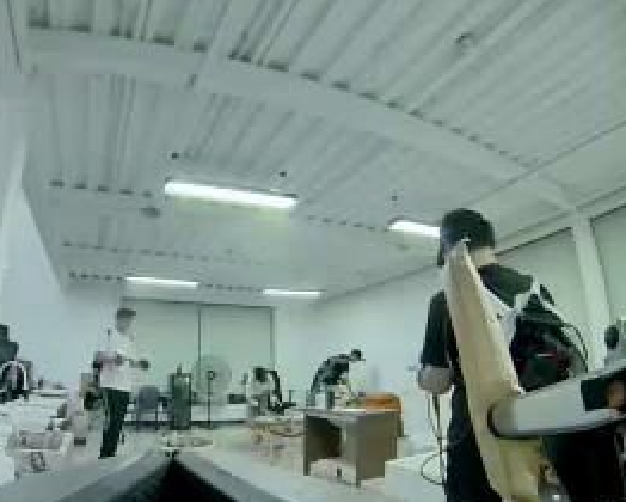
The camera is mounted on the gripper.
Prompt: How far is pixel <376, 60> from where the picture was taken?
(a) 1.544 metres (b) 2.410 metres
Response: b

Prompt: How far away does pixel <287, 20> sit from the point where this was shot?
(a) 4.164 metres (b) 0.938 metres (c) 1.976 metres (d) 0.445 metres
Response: c

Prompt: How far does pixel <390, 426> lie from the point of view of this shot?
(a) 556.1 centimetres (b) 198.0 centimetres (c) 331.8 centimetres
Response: c

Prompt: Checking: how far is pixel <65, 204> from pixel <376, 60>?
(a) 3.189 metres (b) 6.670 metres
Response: a

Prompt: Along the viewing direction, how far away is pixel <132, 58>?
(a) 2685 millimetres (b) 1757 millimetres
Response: b

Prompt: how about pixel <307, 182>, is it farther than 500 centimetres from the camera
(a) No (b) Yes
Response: a

